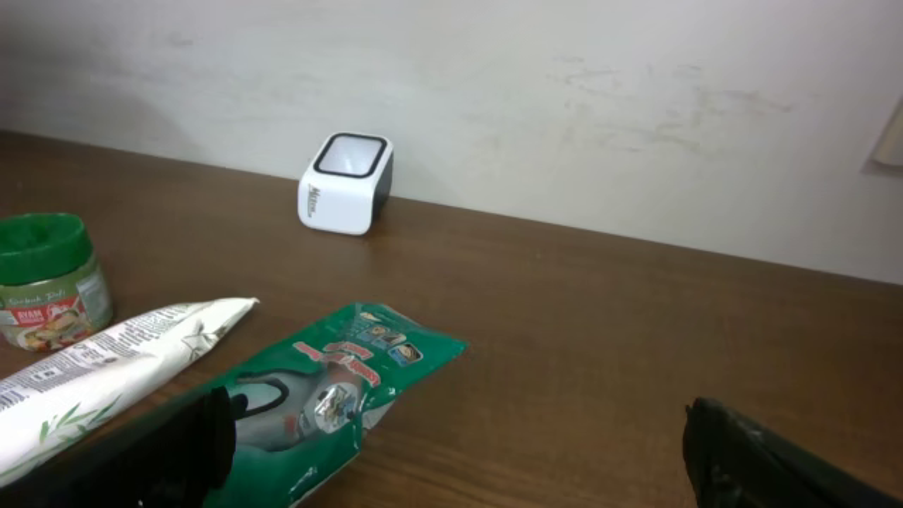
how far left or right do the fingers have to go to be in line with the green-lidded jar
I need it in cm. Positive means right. -27.2
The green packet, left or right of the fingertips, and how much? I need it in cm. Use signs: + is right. -8.5
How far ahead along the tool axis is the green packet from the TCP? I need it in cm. 15.5
